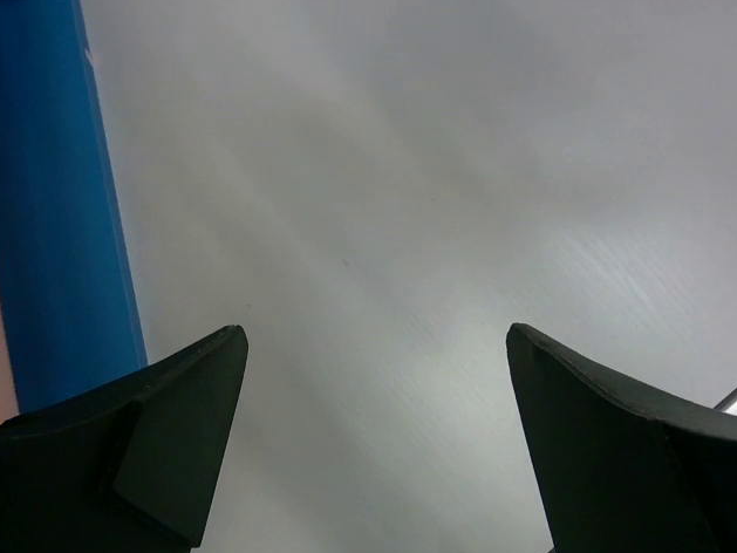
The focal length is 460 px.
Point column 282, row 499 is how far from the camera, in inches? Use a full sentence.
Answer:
From the viewpoint of this photo, point column 282, row 499 is 14.4 inches away.
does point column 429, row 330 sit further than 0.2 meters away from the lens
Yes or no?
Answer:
yes
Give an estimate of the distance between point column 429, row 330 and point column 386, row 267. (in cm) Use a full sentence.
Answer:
Taking depth into account, point column 429, row 330 and point column 386, row 267 are 6.1 centimeters apart.
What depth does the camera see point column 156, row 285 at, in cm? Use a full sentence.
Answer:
Point column 156, row 285 has a depth from the camera of 38.0 centimeters.
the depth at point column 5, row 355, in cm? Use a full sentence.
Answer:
The camera is separated from point column 5, row 355 by 24.6 centimeters.
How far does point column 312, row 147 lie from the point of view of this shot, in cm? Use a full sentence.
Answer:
Point column 312, row 147 is at a depth of 37.3 centimeters.
